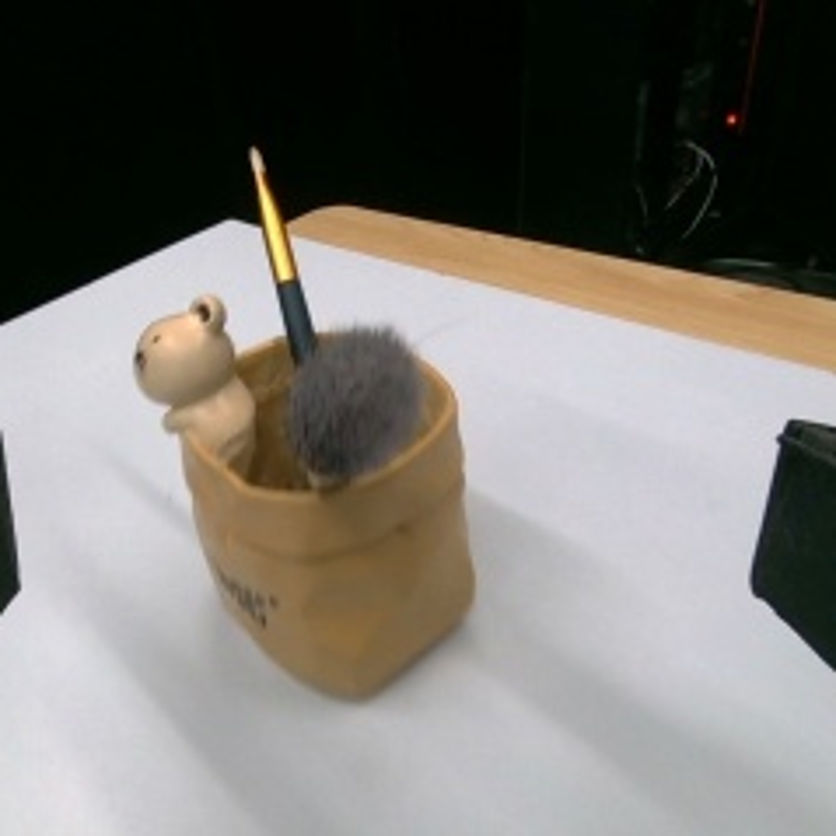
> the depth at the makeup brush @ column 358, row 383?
About 11.9 cm.
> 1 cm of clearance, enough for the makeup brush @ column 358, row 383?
No.
